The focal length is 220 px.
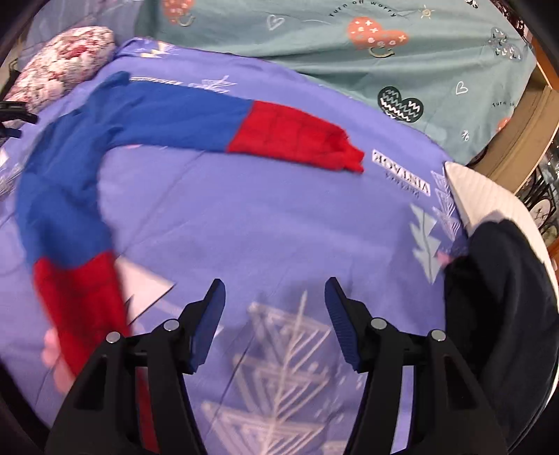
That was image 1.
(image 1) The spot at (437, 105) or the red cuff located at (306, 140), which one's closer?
the red cuff located at (306, 140)
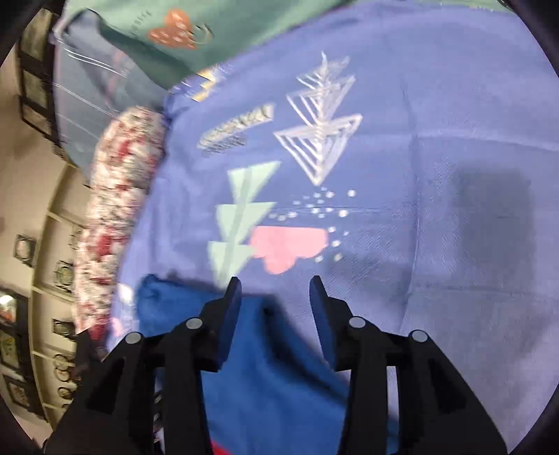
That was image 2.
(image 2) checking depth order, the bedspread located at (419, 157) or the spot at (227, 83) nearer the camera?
That would be the bedspread located at (419, 157).
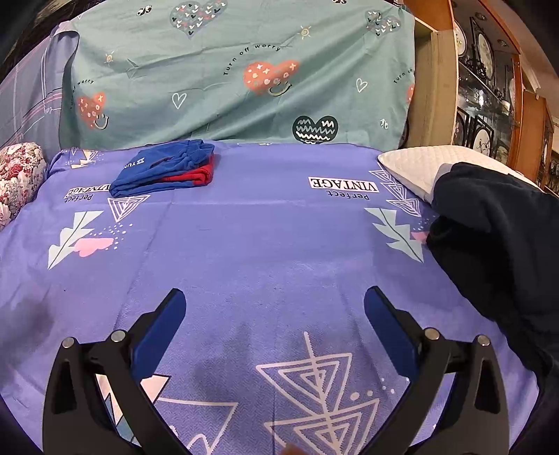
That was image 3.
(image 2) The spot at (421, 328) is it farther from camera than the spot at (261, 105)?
nope
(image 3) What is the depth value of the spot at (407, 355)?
I'd say 6.0 cm.
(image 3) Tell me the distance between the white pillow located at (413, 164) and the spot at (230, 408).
~59.6 cm
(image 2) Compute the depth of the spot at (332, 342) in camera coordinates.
The camera is 7.1 cm from the spot at (332, 342).
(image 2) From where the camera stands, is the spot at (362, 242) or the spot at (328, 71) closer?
The spot at (362, 242) is in front.
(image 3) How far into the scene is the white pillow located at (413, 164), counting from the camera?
The white pillow located at (413, 164) sits about 45.6 cm away.
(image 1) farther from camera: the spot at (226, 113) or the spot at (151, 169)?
The spot at (226, 113) is the more distant one.
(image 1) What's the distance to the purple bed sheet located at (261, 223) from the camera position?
Maybe 24.4 cm.
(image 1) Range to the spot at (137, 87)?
Approximately 32.0 cm.
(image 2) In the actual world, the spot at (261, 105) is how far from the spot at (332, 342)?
Somewhere around 28.9 cm.
